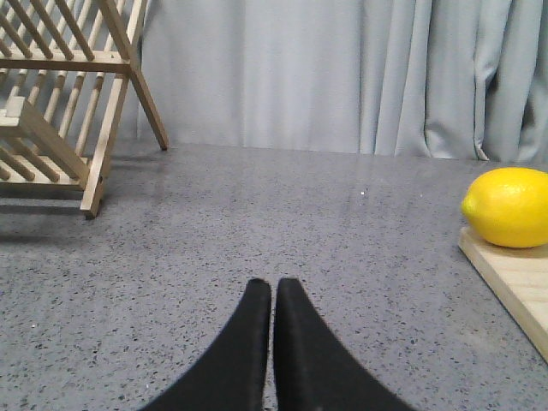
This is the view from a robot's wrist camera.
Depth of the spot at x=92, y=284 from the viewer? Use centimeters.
30.7 centimeters

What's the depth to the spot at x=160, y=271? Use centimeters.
32.8 centimeters

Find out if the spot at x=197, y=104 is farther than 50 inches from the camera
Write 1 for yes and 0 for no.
0

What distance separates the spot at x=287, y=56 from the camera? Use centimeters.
67.5 centimeters

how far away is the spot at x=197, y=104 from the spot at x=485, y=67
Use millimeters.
441 millimeters

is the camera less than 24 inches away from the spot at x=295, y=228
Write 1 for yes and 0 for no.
1

